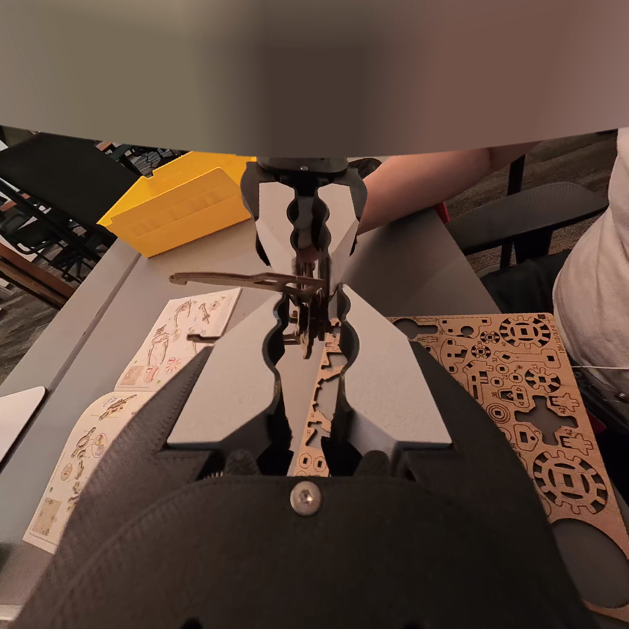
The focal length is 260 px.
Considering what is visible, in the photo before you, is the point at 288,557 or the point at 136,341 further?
the point at 136,341

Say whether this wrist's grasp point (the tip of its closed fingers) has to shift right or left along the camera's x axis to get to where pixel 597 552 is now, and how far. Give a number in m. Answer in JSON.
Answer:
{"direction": "right", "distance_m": 0.138}

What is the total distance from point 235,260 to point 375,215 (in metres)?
0.238

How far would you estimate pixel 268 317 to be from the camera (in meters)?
0.108

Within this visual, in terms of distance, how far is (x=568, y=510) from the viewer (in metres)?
0.138

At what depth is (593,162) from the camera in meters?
1.230

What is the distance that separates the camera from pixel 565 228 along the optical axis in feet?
3.519

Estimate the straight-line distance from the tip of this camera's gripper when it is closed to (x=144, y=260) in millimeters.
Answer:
576

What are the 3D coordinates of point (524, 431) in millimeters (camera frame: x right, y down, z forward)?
(130, 73, 164)

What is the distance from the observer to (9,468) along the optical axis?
0.321 m

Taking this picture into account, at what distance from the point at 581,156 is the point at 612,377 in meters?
1.695

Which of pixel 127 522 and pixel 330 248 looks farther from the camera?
pixel 330 248

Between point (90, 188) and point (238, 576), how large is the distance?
1227mm

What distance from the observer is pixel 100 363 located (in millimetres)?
391

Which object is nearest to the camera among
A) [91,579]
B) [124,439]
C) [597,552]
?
[91,579]

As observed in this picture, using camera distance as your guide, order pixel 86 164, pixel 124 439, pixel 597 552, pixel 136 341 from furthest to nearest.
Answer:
1. pixel 86 164
2. pixel 136 341
3. pixel 597 552
4. pixel 124 439

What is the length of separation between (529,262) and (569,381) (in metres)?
0.273

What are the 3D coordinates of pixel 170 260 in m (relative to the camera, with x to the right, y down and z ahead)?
(-0.288, -0.109, 0.529)

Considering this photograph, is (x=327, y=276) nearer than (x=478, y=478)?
No

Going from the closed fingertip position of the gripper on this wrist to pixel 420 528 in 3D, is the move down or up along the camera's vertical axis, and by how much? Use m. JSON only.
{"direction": "down", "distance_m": 0.052}

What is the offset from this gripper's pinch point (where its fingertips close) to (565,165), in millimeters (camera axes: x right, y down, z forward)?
(1220, -710, 1131)

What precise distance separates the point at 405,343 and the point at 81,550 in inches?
3.66

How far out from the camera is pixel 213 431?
0.217 ft

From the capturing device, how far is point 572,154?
1.314m

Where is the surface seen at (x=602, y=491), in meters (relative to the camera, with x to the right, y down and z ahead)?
(0.152, 0.093, 0.139)

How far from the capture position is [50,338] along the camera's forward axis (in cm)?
50.9
